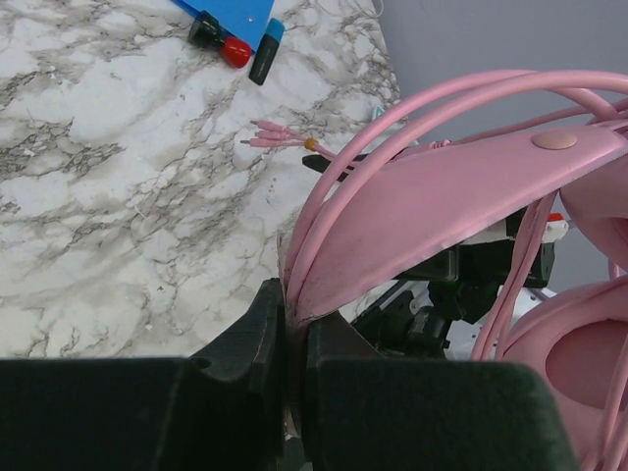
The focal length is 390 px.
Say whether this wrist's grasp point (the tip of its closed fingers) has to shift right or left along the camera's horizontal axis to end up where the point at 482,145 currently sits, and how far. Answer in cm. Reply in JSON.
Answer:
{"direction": "right", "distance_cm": 5.6}

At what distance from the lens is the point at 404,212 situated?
4.26 inches

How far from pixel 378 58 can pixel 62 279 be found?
25.69 inches

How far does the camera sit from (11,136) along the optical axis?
1.239ft

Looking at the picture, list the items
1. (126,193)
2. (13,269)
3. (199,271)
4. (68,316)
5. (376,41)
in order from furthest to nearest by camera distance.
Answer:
(376,41) > (199,271) > (126,193) > (68,316) > (13,269)

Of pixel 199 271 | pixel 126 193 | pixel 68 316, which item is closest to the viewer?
pixel 68 316

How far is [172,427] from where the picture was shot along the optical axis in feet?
0.115

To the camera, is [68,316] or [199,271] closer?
[68,316]

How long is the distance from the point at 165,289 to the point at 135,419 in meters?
0.471

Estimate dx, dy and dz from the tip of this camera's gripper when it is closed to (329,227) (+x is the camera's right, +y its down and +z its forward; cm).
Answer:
(1.0, -2.3, -3.7)

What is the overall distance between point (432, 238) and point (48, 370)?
0.087 meters

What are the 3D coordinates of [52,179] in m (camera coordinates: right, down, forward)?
(-0.277, -0.064, 0.398)

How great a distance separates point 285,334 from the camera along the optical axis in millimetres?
104

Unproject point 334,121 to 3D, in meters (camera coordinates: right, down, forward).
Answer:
(0.029, -0.205, 0.661)

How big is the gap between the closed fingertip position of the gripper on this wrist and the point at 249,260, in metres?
0.405

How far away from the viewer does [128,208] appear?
0.444 metres

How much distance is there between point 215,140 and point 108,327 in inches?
10.50

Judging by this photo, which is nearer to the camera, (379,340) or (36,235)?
(36,235)

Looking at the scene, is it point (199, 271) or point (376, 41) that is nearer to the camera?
point (199, 271)

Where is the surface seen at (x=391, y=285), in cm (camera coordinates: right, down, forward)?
(14.2, 8.6, 74.3)

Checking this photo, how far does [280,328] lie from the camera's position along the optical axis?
0.324ft

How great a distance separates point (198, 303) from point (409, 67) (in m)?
0.621

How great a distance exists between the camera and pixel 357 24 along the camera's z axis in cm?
71.3

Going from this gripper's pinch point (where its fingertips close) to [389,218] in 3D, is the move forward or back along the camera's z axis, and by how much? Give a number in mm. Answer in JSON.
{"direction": "back", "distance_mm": 40}

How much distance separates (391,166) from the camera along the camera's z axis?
12.4 cm

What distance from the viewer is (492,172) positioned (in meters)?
0.106

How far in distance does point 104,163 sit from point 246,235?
0.197 m
